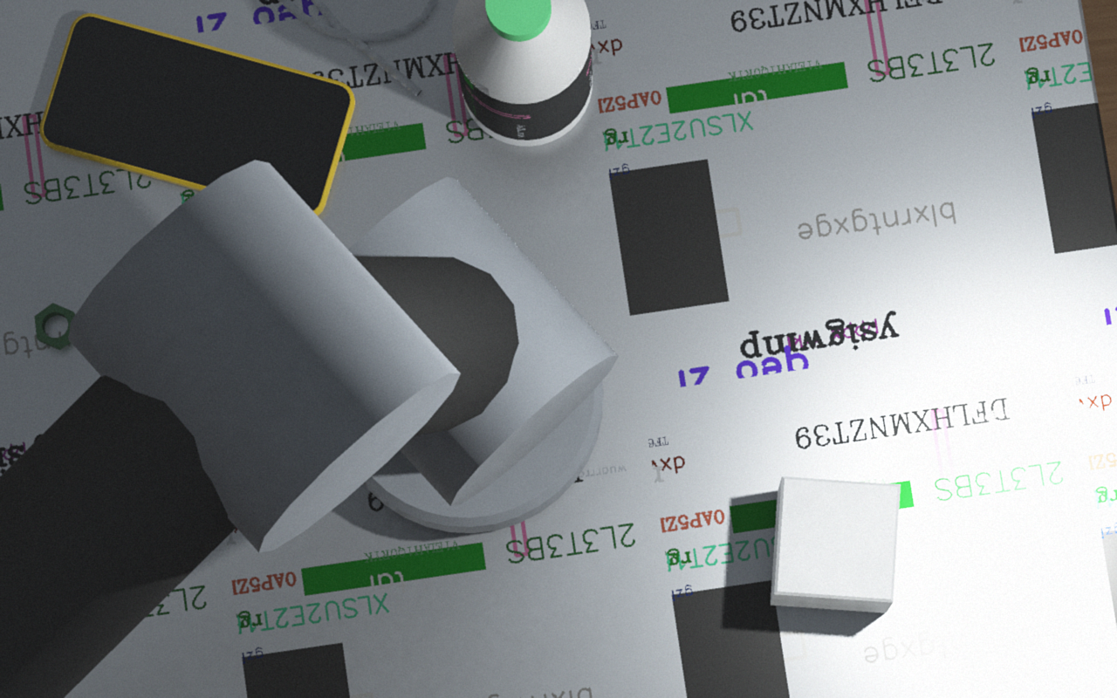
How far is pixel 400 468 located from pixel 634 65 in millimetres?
237

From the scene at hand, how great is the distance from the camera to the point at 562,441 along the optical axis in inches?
80.76

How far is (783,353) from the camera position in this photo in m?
2.091

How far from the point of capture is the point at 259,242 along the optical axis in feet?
5.137

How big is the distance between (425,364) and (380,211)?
539 mm

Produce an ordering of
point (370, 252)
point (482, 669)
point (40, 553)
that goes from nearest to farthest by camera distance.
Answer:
point (40, 553) < point (370, 252) < point (482, 669)

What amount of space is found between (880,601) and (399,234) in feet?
1.042

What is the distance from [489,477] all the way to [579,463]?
14.2cm

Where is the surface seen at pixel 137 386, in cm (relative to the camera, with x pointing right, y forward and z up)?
(-15.6, 157.6, -1.4)

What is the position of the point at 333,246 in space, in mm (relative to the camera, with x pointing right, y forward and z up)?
(-84, 1587, 38)

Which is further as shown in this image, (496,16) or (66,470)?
(496,16)

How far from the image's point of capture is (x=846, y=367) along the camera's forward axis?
6.856 feet

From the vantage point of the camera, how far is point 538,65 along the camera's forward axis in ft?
6.498

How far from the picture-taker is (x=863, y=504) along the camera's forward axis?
2.023m

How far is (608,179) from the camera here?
82.92 inches

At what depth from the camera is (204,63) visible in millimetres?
2110

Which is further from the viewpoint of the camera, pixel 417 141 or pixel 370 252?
pixel 417 141
